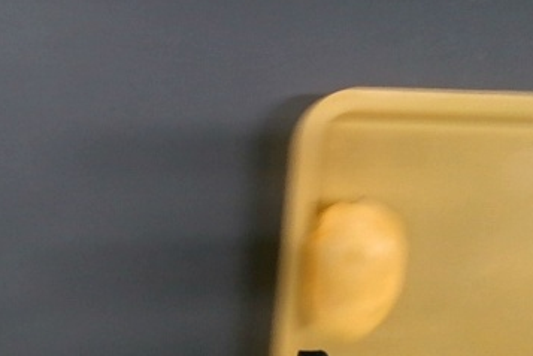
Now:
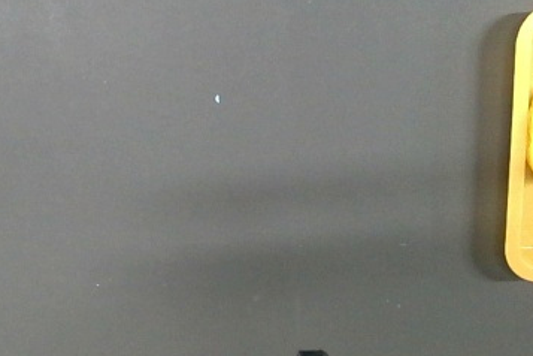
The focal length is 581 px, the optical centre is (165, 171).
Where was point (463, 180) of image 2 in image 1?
[228, 315]
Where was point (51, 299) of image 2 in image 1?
out of view
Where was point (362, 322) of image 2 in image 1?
out of view
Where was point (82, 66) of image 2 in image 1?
out of view
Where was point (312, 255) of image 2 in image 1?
out of view
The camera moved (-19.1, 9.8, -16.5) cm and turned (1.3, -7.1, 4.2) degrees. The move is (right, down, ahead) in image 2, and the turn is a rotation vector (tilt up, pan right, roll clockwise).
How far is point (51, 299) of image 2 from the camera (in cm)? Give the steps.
Same point in image 1: out of view, so can't triangulate
Estimated depth ~ 58.7 cm
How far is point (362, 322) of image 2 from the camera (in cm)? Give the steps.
Same point in image 1: out of view, so can't triangulate
Estimated depth ~ 59.5 cm
